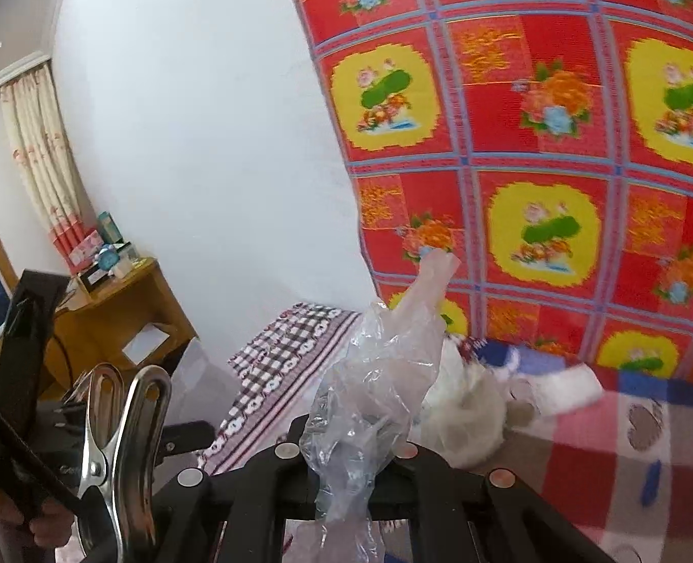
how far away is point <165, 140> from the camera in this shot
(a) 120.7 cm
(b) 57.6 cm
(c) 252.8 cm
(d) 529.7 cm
b
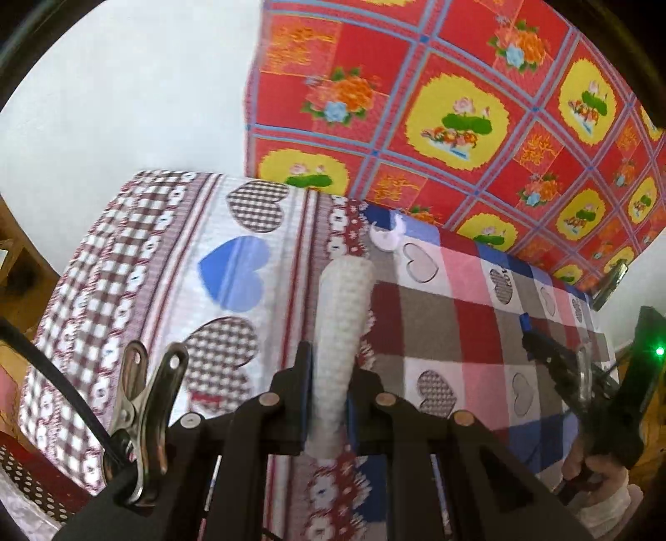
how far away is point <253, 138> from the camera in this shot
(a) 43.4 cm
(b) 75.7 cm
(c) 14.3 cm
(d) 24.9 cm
d
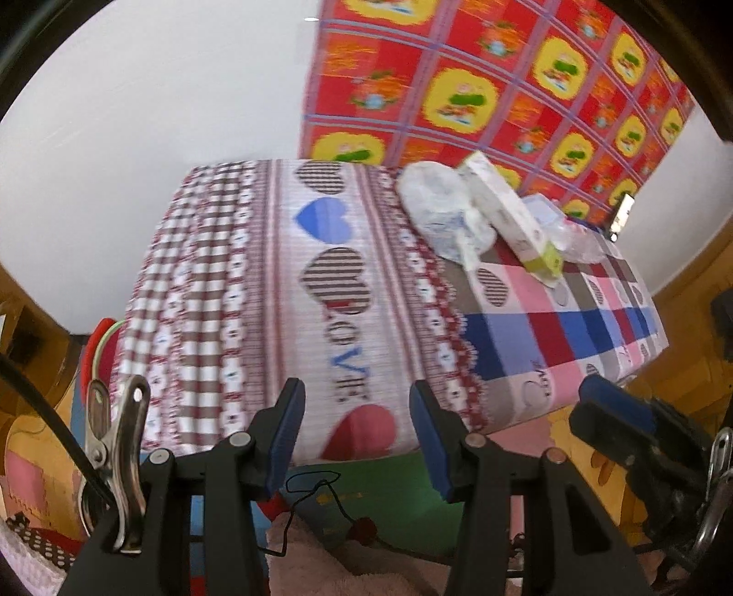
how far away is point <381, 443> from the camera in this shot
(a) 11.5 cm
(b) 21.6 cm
b
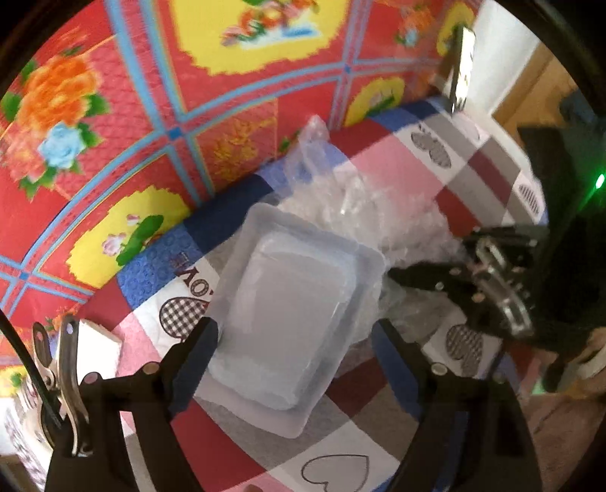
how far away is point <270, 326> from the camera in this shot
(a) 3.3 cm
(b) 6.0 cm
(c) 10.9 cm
c
